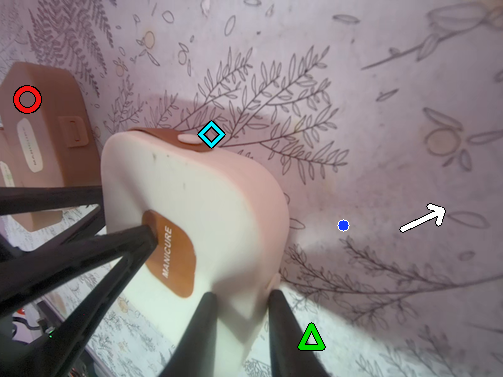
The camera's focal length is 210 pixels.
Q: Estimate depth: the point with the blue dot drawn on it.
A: From the lens, the point with the blue dot drawn on it is about 8.6 cm away.
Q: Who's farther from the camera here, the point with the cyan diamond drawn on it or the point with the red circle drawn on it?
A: Between the point with the cyan diamond drawn on it and the point with the red circle drawn on it, the more distant from the lens is the point with the red circle drawn on it.
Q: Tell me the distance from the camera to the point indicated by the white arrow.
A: The range from the camera to the point indicated by the white arrow is 7.0 cm.
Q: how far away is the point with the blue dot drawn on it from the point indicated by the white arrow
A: A string stretched from the point indicated by the white arrow to the point with the blue dot drawn on it would measure 3.0 cm.
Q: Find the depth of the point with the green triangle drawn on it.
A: The estimated depth of the point with the green triangle drawn on it from the camera is 10.7 cm.
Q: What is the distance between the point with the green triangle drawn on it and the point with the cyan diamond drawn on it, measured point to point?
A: The direct distance between the point with the green triangle drawn on it and the point with the cyan diamond drawn on it works out to 10.6 cm.
